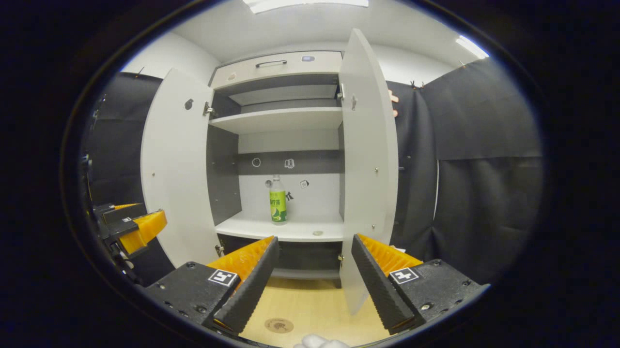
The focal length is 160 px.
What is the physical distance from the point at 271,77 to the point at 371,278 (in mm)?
611

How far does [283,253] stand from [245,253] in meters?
0.66

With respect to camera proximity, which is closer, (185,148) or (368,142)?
(368,142)

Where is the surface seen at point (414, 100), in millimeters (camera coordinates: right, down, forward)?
(796, -673, 836)

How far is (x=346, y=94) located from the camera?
355 millimetres

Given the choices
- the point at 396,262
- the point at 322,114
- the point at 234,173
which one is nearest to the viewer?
the point at 396,262

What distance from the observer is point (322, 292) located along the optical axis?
1.602ft

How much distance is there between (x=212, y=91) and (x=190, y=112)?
0.541ft

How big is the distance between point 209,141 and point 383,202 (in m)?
0.57

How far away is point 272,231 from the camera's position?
49.6 cm

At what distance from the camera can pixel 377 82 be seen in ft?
0.52

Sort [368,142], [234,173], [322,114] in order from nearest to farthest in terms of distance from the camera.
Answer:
[368,142] < [322,114] < [234,173]

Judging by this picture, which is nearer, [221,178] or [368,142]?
[368,142]

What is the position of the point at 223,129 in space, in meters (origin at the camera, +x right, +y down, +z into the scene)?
(-0.363, -0.230, 0.543)

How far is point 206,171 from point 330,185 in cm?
53.5

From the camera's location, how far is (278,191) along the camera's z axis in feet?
1.92

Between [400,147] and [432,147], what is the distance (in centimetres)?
28.0

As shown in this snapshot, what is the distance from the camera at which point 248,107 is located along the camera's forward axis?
68.3 cm

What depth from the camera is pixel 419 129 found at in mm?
850

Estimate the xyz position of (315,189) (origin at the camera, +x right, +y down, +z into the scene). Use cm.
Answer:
(2.3, 6.4, 72.8)

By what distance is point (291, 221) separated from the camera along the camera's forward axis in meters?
0.62

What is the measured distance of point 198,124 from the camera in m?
0.38

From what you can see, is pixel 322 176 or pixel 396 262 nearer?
pixel 396 262
